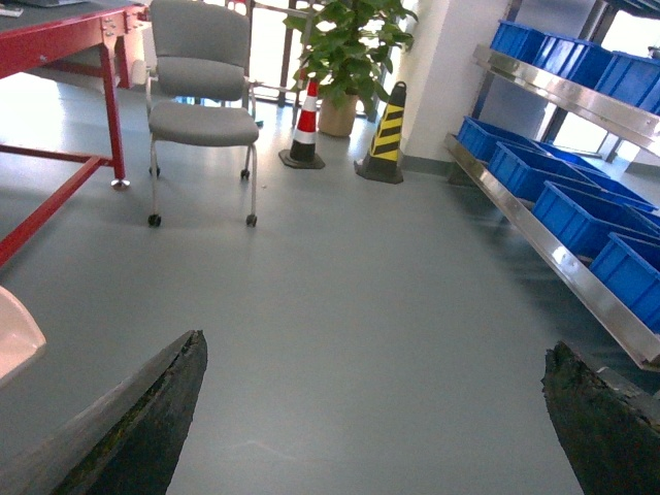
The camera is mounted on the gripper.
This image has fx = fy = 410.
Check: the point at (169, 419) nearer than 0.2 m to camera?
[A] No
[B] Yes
B
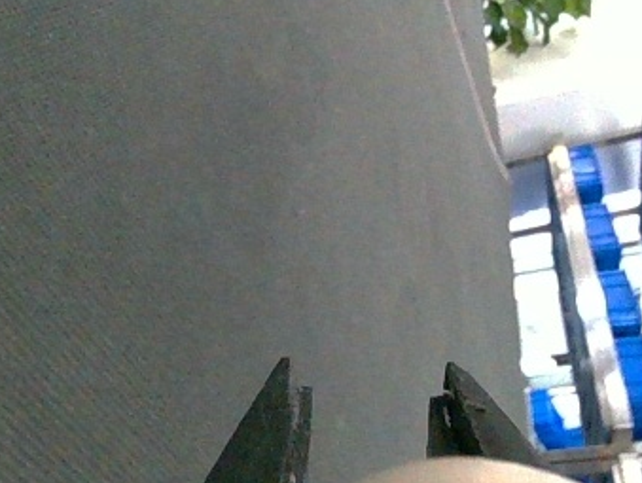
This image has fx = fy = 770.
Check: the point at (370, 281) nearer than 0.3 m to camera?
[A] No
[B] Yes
A
